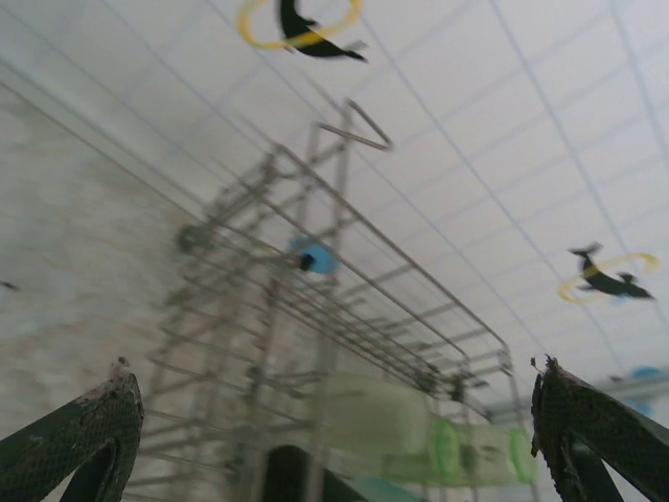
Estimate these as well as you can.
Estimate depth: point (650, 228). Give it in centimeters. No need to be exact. about 51 cm
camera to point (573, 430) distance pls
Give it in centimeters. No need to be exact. about 8 cm
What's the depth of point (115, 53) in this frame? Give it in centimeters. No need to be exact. about 39 cm
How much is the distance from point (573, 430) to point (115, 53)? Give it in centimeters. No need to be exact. about 46 cm
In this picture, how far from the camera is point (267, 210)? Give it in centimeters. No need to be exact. about 52 cm
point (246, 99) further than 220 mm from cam yep
